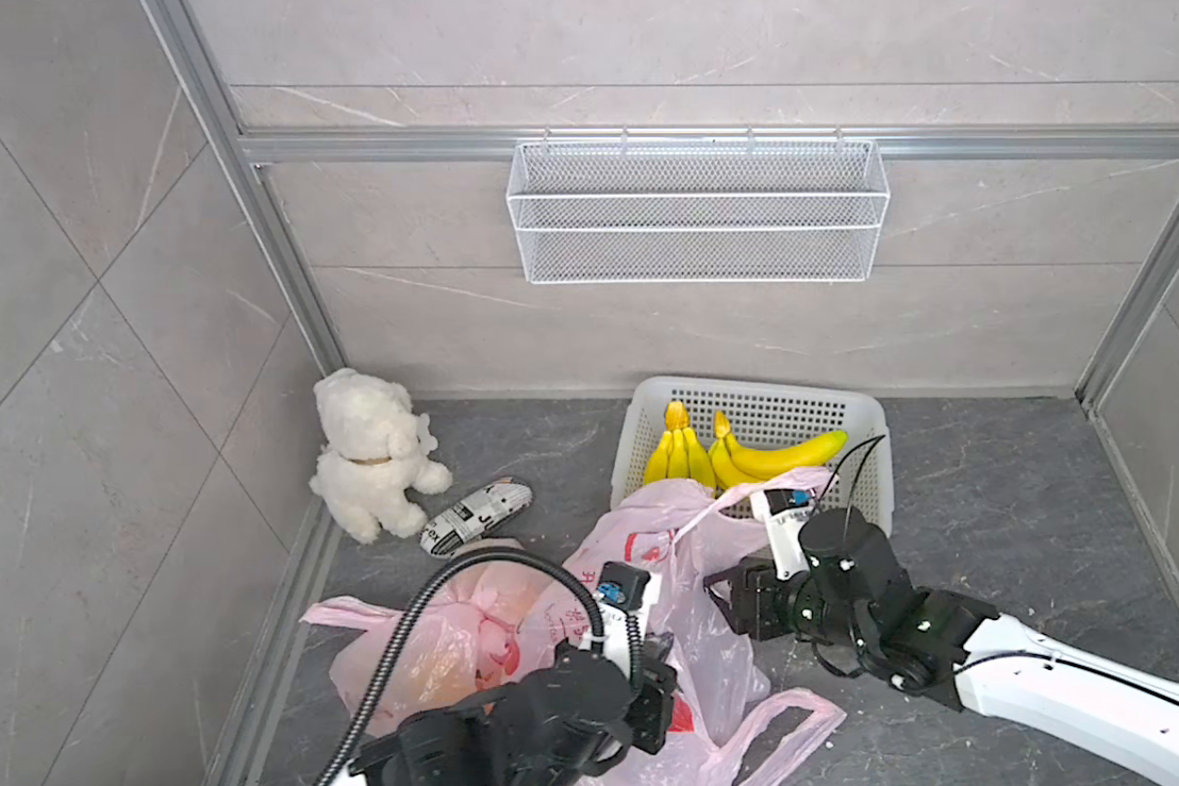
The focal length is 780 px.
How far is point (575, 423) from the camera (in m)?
1.195
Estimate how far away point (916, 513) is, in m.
1.092
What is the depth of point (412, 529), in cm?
105.2
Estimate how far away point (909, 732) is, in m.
0.893
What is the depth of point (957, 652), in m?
0.570
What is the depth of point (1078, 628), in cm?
97.8
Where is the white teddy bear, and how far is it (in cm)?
(375, 471), 99.4 cm
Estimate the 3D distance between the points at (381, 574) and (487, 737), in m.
0.585
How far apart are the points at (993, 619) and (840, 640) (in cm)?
13.5
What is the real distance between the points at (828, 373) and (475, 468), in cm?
57.1
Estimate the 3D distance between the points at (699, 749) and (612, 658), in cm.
25.6
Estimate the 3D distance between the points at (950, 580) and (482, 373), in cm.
77.7
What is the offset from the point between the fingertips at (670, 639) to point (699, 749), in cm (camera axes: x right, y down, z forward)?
2.6, 11.0, 3.1
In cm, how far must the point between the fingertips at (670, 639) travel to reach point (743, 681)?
13.0
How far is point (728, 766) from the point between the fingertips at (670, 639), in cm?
13.4
